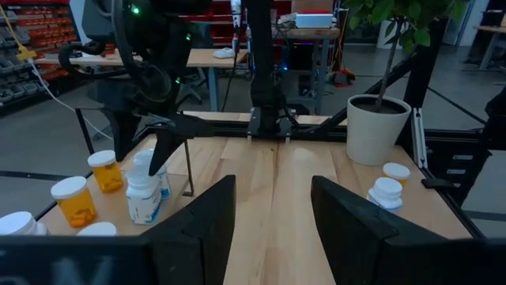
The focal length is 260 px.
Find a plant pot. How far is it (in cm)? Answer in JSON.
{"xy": [375, 127], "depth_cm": 55.3}
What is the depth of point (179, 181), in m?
0.494
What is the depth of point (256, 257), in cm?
39.5
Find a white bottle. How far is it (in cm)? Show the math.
Position in the image: (143, 190)
Endpoints: (140, 166), (146, 224)
Size in pixels = √((146 - 140)² + (224 - 166)²) = 58 px
Physical size ≈ 8.9 cm
Depth = focal length · physical size / size in pixels = 260 · 8.9 / 58 = 39.9 cm
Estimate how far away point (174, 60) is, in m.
0.331
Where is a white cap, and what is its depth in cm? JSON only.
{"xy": [71, 186], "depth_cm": 36.9}
